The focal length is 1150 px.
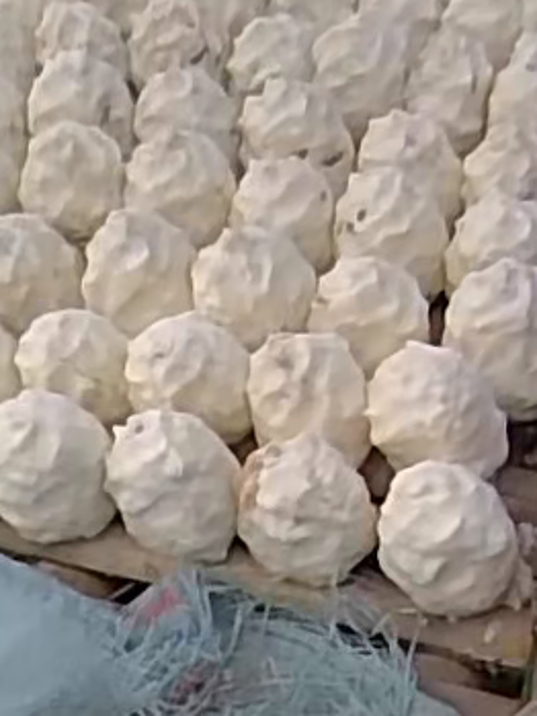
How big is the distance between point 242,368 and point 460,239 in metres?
0.20

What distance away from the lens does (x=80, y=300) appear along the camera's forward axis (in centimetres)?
88.4

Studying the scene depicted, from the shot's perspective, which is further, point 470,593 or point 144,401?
point 144,401

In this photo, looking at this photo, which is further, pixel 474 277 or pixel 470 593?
pixel 474 277

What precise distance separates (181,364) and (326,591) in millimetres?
184

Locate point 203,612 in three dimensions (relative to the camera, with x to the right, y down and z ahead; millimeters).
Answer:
(-42, 166, 738)

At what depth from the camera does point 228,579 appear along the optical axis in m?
0.78

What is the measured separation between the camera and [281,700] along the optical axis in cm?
70.9

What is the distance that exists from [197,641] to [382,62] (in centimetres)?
52.8

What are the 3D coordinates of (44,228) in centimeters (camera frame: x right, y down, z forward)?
(-16.8, -9.5, 88.9)

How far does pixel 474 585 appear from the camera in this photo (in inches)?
28.41

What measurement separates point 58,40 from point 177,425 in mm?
423

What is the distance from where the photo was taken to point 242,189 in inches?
35.75

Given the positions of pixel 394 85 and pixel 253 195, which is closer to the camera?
pixel 253 195

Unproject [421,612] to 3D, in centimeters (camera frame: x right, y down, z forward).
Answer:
(10.2, 17.0, 75.3)

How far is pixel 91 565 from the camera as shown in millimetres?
810

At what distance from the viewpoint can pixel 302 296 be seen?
0.85 metres

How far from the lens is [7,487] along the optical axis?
76.3 centimetres

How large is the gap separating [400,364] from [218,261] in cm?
14.8

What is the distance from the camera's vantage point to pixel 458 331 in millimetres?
815

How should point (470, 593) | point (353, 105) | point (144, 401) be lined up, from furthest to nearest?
point (353, 105)
point (144, 401)
point (470, 593)

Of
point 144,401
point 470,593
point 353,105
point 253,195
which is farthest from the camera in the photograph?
point 353,105

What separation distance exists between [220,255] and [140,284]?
0.230 feet
